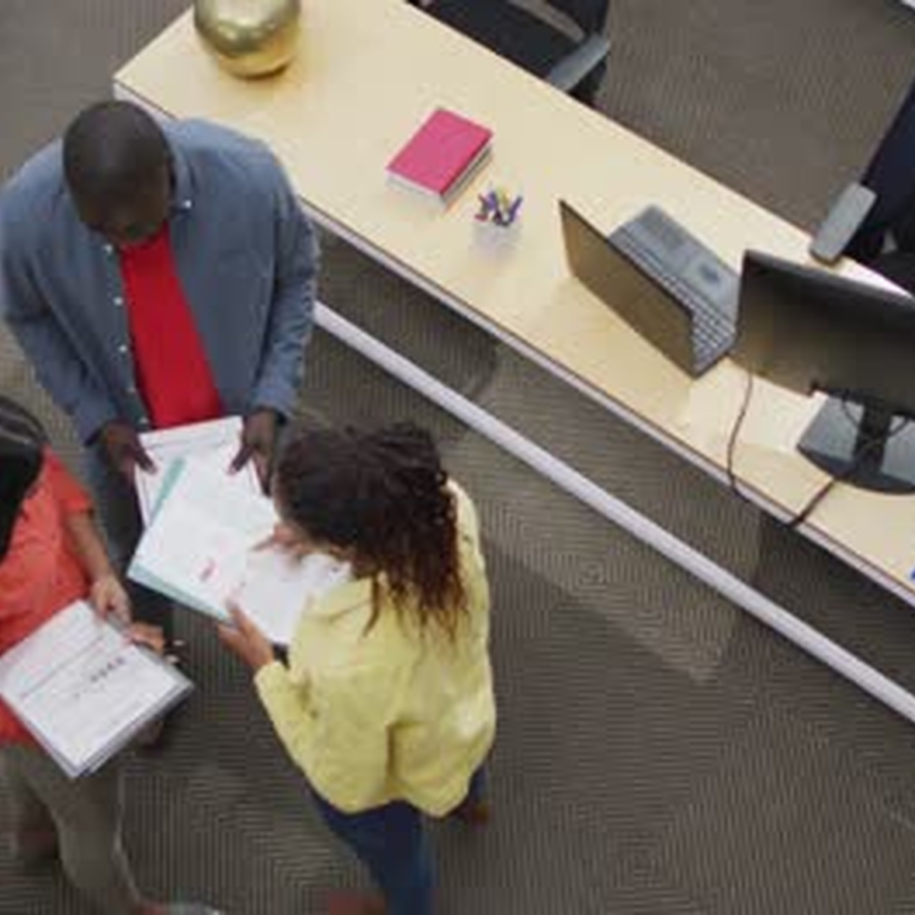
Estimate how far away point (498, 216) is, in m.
3.416
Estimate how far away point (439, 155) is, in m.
3.504
